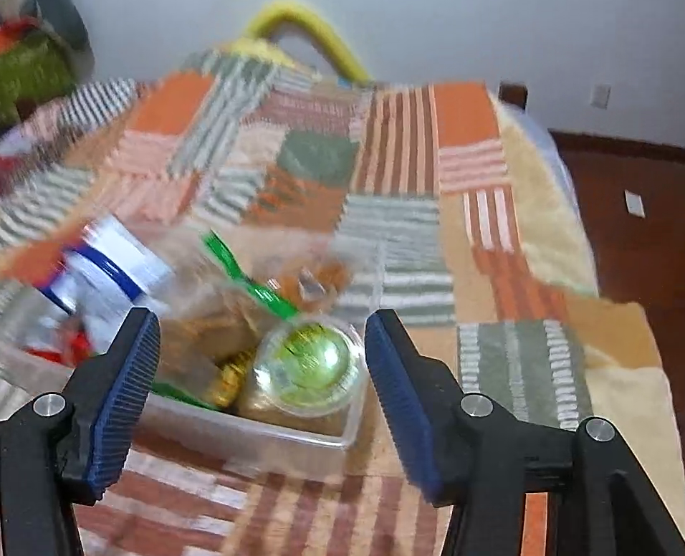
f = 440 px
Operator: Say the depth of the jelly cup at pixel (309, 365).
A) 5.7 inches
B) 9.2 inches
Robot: B)
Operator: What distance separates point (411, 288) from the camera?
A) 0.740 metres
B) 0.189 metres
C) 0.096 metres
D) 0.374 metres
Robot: D)
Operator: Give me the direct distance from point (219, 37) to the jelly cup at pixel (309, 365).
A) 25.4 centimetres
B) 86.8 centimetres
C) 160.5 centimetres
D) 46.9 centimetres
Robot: C)
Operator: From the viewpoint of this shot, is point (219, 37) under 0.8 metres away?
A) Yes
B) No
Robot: B)
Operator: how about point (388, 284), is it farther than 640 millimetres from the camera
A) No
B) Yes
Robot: A)
